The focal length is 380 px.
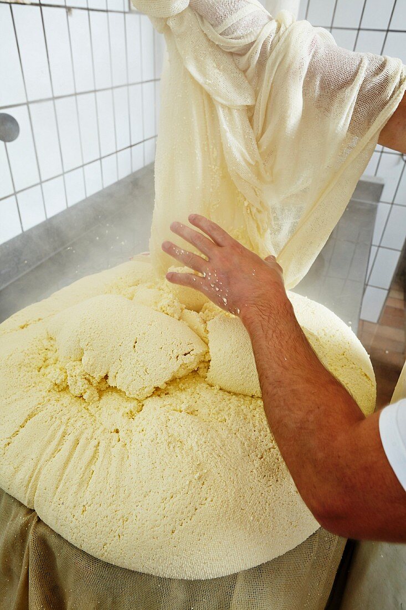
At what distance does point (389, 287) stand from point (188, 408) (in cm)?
180

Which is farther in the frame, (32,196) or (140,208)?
(140,208)

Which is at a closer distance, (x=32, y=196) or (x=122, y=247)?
(x=32, y=196)

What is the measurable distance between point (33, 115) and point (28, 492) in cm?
98

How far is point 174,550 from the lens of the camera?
1.89ft

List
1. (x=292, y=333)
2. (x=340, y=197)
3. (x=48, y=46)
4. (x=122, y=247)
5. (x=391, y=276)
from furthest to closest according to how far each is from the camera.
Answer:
(x=391, y=276)
(x=122, y=247)
(x=48, y=46)
(x=340, y=197)
(x=292, y=333)

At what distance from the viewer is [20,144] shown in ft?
3.51

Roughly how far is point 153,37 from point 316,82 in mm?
1321

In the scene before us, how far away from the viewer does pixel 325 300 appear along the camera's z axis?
4.13 ft

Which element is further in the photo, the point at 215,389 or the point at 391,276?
the point at 391,276

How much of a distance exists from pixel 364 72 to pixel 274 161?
20cm

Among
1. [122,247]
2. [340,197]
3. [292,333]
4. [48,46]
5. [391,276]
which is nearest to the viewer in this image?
[292,333]

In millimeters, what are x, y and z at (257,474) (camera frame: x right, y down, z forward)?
(90, 278, 631)

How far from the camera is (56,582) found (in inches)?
25.6

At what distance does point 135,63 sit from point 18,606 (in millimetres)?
1769

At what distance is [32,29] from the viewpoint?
1.02 metres

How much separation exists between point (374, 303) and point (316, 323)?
134cm

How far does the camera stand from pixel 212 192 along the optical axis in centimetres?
81

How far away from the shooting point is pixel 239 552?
583 millimetres

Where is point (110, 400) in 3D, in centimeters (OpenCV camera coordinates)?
(-18, 18, 73)

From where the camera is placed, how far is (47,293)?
1.19m

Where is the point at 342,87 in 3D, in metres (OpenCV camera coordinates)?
(0.24, -0.38, 0.67)

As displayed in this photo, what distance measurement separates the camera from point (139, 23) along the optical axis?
60.3 inches
